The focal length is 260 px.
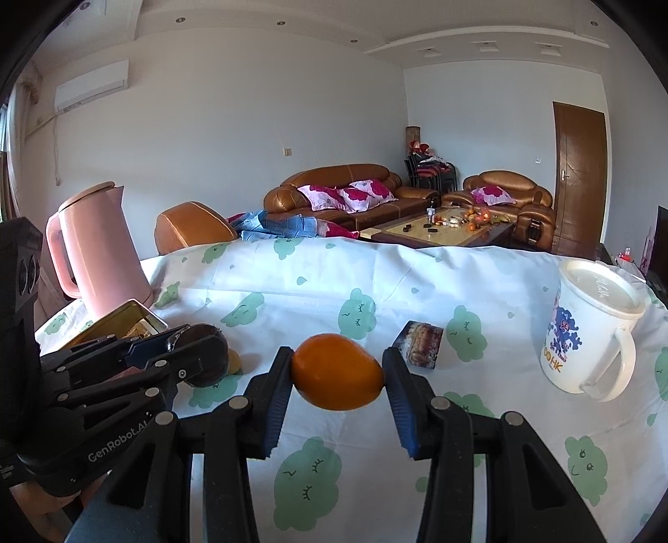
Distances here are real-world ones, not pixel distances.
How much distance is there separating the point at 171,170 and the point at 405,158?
353.7cm

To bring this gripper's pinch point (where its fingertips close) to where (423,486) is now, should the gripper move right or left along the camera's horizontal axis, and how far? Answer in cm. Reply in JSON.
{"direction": "right", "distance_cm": 5.2}

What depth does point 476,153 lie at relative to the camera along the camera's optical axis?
3.146 meters

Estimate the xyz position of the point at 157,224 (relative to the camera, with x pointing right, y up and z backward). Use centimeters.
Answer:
(-119.8, 42.1, -136.0)

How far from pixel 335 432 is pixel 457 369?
0.389 ft

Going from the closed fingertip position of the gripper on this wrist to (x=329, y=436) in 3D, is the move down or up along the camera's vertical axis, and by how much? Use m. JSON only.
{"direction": "down", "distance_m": 0.069}

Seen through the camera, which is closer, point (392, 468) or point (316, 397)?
point (316, 397)

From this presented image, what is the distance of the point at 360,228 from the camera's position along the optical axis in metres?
2.283

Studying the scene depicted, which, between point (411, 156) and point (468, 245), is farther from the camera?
point (411, 156)

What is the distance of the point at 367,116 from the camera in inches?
123.70

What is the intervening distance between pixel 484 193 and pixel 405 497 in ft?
11.238

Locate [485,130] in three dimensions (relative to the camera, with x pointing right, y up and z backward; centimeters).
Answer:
(224.9, 238.2, -286.7)

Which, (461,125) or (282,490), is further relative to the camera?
(461,125)

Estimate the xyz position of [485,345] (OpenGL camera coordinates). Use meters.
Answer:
(0.148, -0.057, -0.221)

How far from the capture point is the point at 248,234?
4.049ft

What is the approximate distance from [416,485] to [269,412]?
0.379ft

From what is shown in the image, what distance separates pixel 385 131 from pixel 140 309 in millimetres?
4161

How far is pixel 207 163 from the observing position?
81.40 inches

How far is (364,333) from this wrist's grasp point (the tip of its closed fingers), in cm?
13.5

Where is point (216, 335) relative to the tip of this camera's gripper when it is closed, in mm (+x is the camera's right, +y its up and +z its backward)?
(-80, 5, -25)

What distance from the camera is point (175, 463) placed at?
49 mm

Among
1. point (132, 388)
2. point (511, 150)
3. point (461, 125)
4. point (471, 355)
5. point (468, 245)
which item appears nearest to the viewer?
point (132, 388)

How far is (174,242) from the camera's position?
3.870 feet

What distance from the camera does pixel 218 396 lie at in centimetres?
19.6

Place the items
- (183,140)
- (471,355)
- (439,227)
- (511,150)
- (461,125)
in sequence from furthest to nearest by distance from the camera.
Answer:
(461,125), (511,150), (183,140), (439,227), (471,355)

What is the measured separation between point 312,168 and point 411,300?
2997 millimetres

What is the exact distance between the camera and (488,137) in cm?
288.2
